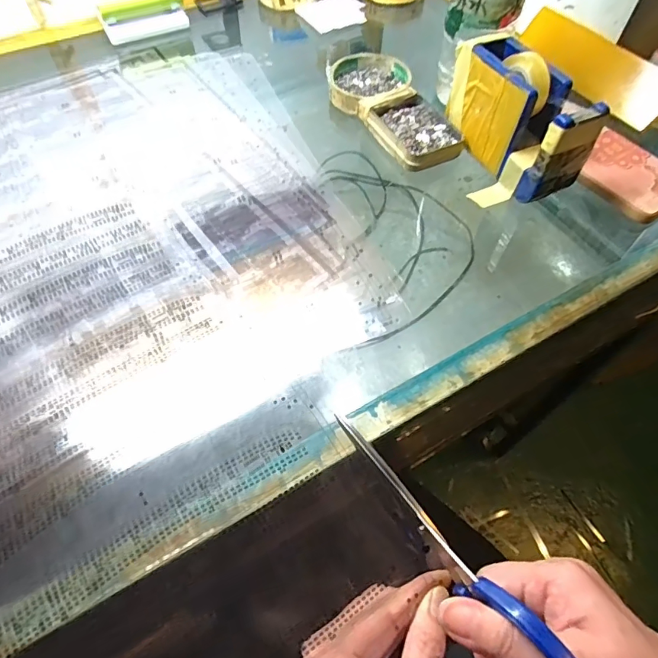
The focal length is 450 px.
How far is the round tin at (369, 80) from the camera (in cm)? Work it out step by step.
Opposite edges: (330, 101), (402, 62)
Real span ≈ 8.6 cm
Apparent span = √((402 − 330)² + (101 − 62)²) = 82 px
Depth = focal length × real span ÷ apparent span = 450 × 8.6 ÷ 82 = 47.2 cm
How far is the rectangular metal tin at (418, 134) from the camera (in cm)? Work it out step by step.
Opposite edges: (376, 96), (443, 162)
Real span ≈ 9.1 cm
Apparent span = √((443 − 376)² + (162 − 96)²) = 94 px
Depth = focal length × real span ÷ apparent span = 450 × 9.1 ÷ 94 = 43.6 cm
